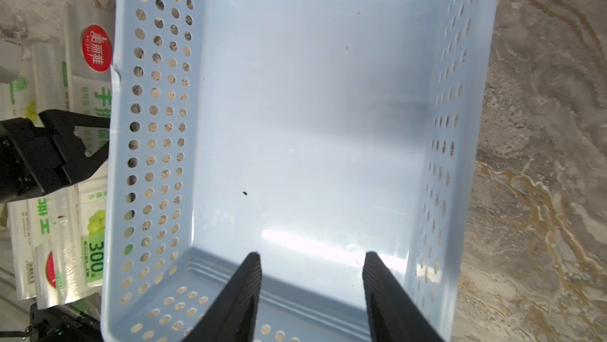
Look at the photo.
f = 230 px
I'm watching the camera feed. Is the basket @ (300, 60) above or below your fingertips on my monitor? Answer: above
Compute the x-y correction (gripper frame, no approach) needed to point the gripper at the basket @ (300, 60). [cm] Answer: left by 1.6 centimetres, then up by 5.3 centimetres
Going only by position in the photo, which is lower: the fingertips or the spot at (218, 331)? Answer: the spot at (218, 331)
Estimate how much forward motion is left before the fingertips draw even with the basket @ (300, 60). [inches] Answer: ~6.3 inches
